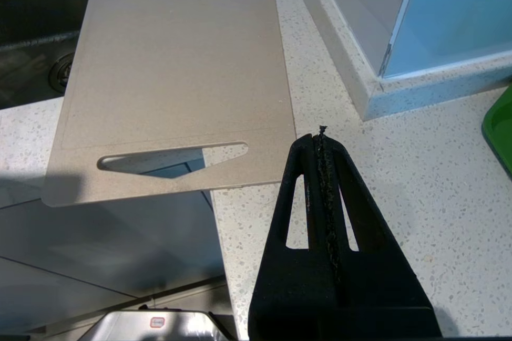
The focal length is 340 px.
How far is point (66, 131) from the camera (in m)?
0.370
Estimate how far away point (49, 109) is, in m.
0.387
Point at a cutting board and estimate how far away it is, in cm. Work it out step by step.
Position in the image: (172, 73)
Edge pixels: (68, 88), (285, 65)
Size in pixels = √((285 − 68)² + (88 − 65)²) = 218 px
Actual size ≈ 25.8 cm
Distance from the camera = focal length × actual size / size in pixels = 340 × 25.8 / 218 = 40.2 cm
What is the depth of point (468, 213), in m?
0.324
